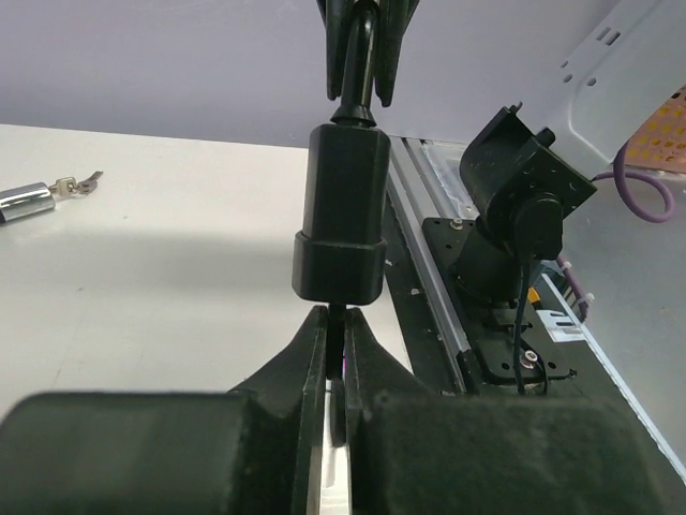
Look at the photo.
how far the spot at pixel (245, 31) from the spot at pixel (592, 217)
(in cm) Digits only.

49.0

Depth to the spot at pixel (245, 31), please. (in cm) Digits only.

50.0

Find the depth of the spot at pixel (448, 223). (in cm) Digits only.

44.5

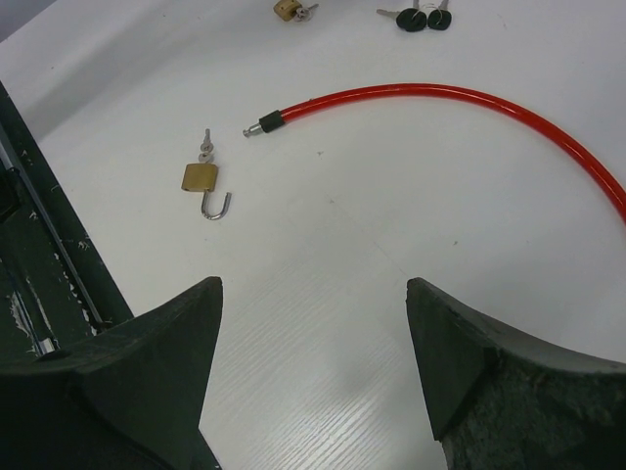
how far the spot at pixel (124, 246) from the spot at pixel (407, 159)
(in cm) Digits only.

33.0

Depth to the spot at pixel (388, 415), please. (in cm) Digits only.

32.1

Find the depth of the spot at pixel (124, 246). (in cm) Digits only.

43.7

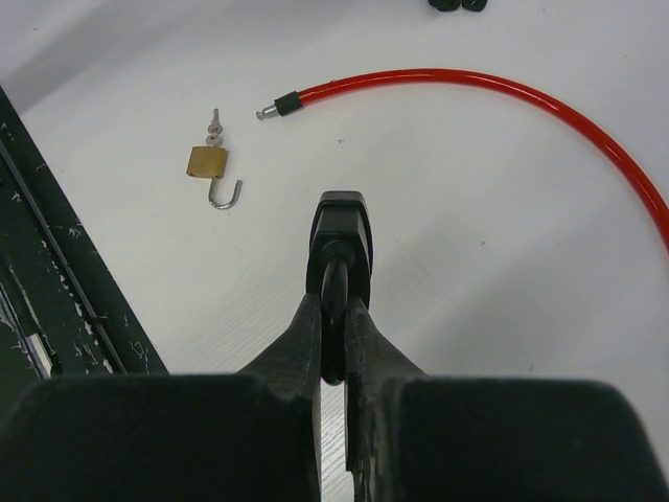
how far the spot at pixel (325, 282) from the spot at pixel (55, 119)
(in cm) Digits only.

51.1

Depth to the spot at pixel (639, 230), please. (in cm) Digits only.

34.5

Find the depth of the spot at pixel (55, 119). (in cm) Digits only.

48.6

